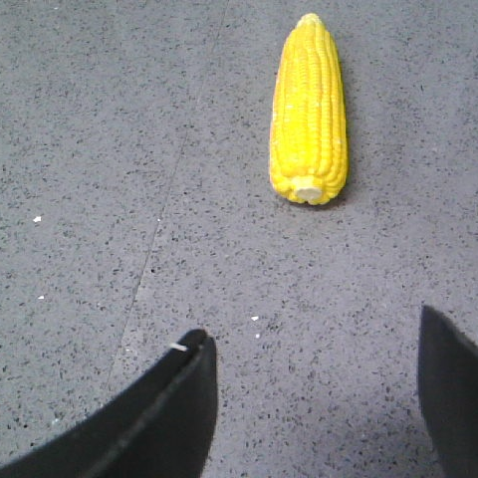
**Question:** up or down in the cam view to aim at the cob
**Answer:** up

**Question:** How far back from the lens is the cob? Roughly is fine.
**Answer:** 0.31 meters

